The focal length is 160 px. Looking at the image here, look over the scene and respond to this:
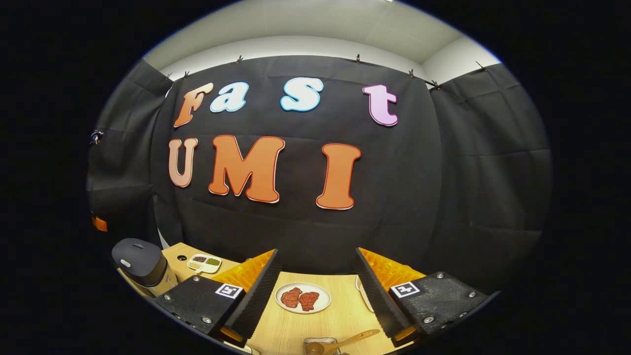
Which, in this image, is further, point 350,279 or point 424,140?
point 424,140

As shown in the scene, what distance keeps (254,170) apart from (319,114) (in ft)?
1.40

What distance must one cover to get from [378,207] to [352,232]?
18.2 cm

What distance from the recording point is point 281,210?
684 millimetres

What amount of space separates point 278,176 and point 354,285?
662 mm

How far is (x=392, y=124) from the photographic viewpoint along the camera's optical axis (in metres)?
0.72

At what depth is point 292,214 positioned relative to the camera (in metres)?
0.69

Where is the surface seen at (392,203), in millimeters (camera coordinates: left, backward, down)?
(-369, -695, 124)

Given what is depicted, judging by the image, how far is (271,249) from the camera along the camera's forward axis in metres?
0.69

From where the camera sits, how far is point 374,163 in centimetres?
69.8

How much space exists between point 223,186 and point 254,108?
46.5 cm

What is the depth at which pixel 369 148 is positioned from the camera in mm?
701

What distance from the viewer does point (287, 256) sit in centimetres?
68.7

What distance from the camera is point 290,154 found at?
0.68m

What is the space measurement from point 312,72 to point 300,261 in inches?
45.53

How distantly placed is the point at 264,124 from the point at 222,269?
2.674ft

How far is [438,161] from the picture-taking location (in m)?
0.72

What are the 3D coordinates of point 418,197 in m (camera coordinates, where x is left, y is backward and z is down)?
(-0.535, -0.699, 0.099)

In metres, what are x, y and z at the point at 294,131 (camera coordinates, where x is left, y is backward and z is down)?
(0.100, -0.687, -0.255)
